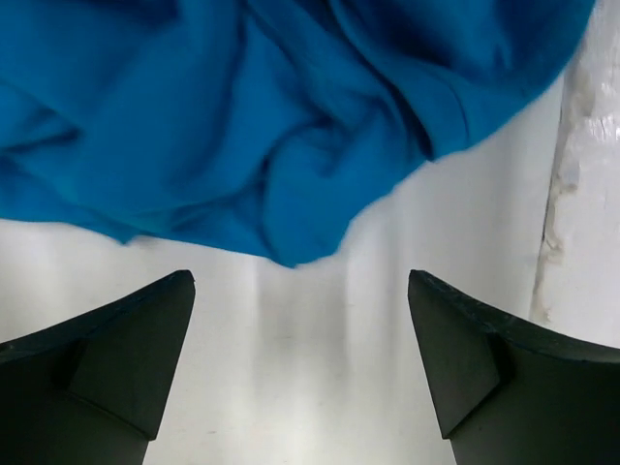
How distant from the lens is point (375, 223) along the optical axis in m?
0.210

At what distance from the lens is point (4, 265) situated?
0.224 m

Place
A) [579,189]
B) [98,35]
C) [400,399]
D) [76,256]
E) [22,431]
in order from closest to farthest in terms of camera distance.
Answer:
[22,431] → [98,35] → [579,189] → [76,256] → [400,399]

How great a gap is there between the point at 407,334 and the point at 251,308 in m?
0.095

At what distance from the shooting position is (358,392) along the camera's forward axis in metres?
0.242

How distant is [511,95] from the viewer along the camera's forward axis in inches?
6.71

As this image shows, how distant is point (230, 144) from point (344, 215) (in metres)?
0.068

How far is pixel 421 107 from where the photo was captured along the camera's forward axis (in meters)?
0.170

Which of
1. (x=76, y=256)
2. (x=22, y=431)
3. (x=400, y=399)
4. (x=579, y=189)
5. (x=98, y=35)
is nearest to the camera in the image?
(x=22, y=431)

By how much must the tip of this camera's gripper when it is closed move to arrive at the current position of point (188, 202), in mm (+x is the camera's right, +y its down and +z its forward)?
(-51, -32, 23)

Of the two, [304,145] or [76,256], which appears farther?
[76,256]

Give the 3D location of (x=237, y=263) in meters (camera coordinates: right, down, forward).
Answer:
(-0.043, 0.014, 0.219)

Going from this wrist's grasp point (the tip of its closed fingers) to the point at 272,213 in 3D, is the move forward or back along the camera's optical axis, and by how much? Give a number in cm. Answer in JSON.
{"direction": "forward", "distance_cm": 4.7}

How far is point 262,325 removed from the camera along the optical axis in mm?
230

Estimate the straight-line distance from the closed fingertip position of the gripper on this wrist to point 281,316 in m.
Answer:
0.085

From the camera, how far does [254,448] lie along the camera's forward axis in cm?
25.7

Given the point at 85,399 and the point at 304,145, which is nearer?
the point at 85,399

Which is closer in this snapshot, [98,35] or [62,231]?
[98,35]

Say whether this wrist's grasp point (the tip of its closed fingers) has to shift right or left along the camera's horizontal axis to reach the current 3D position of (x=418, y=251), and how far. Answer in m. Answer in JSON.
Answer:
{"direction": "right", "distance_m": 0.066}

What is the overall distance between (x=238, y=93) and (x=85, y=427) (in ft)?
0.454

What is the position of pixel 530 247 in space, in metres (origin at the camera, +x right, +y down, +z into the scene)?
(0.122, 0.005, 0.211)

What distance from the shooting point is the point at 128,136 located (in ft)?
0.520

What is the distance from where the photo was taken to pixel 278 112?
178mm

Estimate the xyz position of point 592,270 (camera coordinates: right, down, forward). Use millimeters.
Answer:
(157, 18, 211)

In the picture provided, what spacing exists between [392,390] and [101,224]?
7.70 inches

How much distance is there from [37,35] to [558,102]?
238 millimetres
